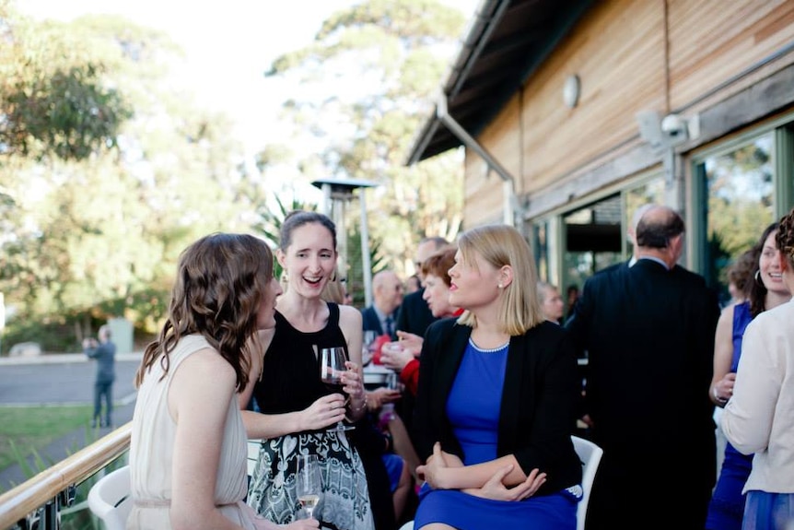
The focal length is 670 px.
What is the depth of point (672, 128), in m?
4.76
